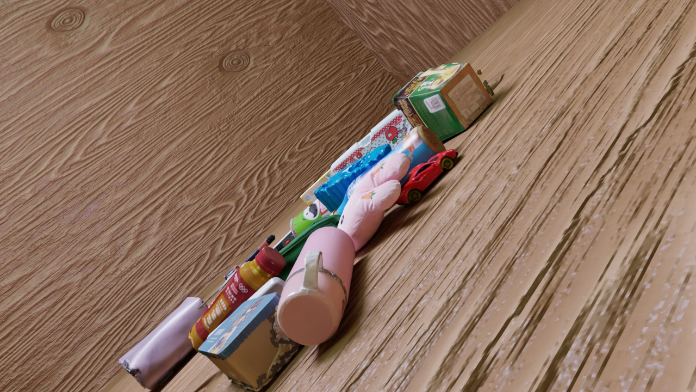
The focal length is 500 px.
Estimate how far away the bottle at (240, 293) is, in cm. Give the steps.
Edge pixels: (188, 337), (279, 252)
True span across the line of sight ≈ 17.6 cm
Span in pixels = √((279 − 188)² + (337 − 252)²) = 125 px
Depth = focal length × true span ÷ span in pixels = 500 × 17.6 ÷ 125 = 70.4 cm
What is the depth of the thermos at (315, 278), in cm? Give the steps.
Edge pixels: (337, 227), (299, 344)
True span across the line of sight ≈ 13.0 cm
Span in pixels = √((337 − 299)² + (344 − 227)²) = 123 px
Depth = focal length × true span ÷ span in pixels = 500 × 13.0 ÷ 123 = 52.8 cm
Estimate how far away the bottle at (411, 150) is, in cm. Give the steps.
Edge pixels: (337, 211), (439, 137)
True span across the line of sight ≈ 19.3 cm
Span in pixels = √((439 − 337)² + (211 − 137)²) = 126 px
Depth = focal length × true span ÷ span in pixels = 500 × 19.3 ÷ 126 = 76.6 cm
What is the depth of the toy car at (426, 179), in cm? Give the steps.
Edge pixels: (396, 204), (452, 149)
True span across the line of sight ≈ 10.5 cm
Span in pixels = √((452 − 396)² + (204 − 149)²) = 78 px
Depth = focal length × true span ÷ span in pixels = 500 × 10.5 ÷ 78 = 67.3 cm
